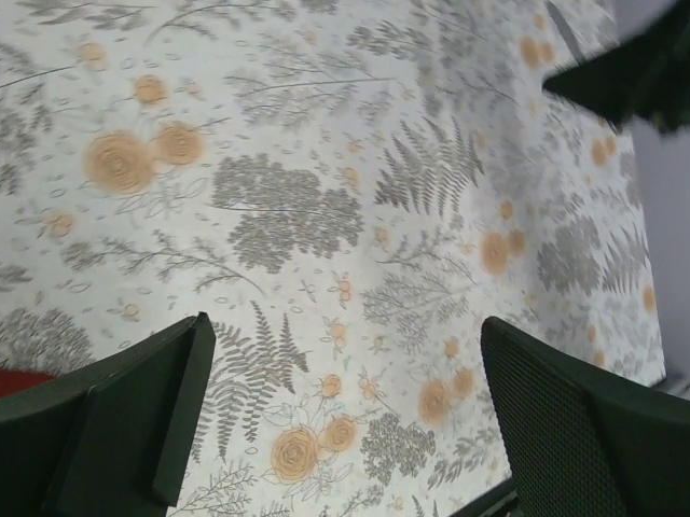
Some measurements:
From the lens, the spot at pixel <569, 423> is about 87 mm away.
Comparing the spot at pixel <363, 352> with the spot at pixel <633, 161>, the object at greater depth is the spot at pixel <633, 161>.
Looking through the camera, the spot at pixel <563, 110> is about 597 mm away.
